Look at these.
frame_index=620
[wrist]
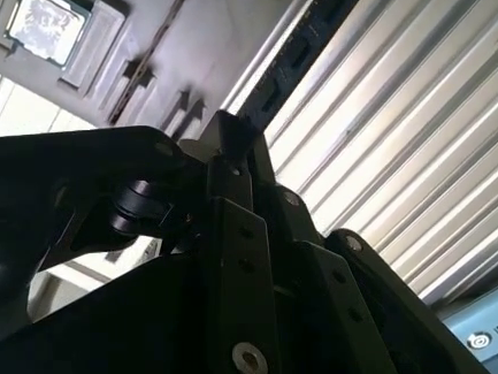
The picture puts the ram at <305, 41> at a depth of 0.132 metres.
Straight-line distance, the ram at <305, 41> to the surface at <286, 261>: 0.066 metres.
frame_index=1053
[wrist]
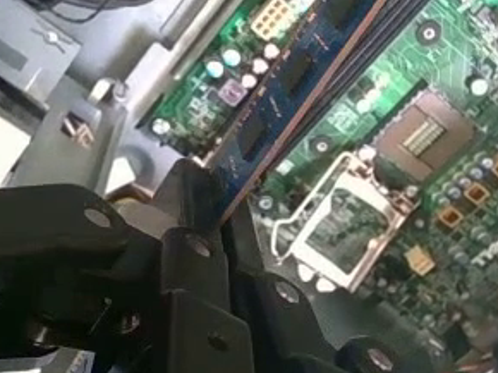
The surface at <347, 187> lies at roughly 0.369 metres from the camera.
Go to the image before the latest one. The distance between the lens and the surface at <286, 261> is 0.103 metres.
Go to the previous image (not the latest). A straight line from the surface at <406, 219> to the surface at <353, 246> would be 0.229 metres long.
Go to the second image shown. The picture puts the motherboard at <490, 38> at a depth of 0.345 metres.
